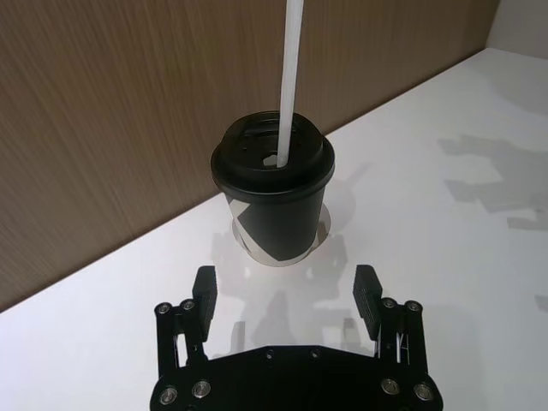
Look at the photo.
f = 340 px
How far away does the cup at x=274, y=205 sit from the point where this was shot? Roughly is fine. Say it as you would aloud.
Twenty-three centimetres.

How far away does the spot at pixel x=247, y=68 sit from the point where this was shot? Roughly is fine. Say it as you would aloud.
Thirty-one centimetres.

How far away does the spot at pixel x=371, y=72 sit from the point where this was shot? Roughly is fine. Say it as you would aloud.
Forty-three centimetres.

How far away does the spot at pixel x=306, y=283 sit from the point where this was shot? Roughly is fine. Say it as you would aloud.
Twenty-eight centimetres.

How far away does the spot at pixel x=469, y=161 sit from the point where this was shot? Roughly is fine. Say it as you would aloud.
Thirty-nine centimetres.

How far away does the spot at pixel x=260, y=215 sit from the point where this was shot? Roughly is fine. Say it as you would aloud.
Twenty-four centimetres.

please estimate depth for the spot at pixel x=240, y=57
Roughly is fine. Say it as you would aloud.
Thirty centimetres.

